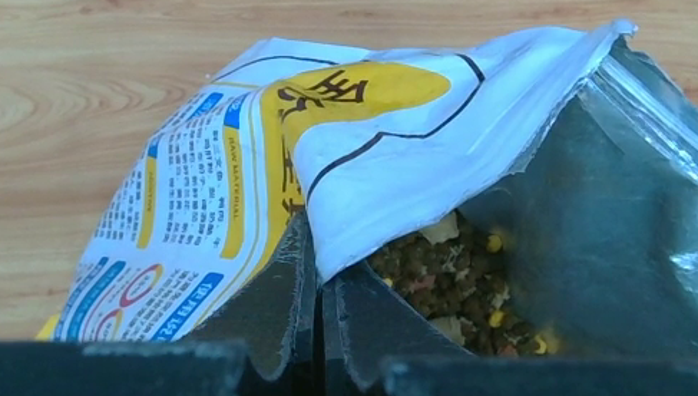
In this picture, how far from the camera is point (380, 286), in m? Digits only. 0.109
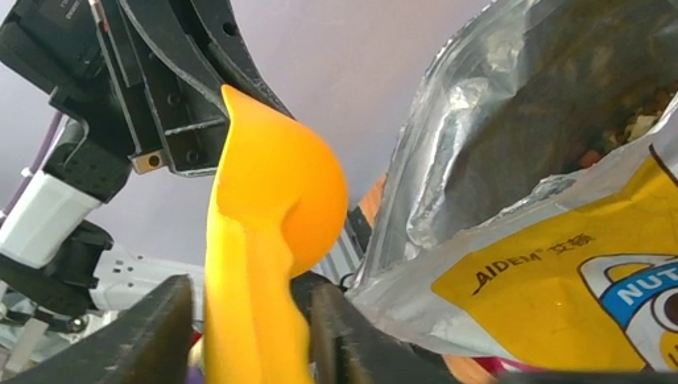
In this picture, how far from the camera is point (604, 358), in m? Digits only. 0.254
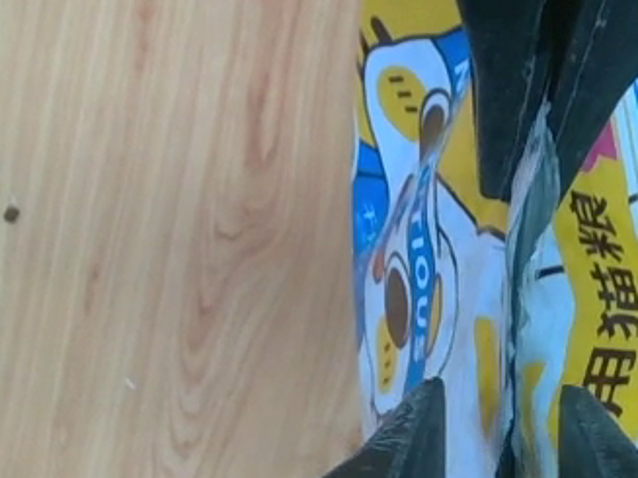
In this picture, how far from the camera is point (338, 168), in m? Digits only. 0.450
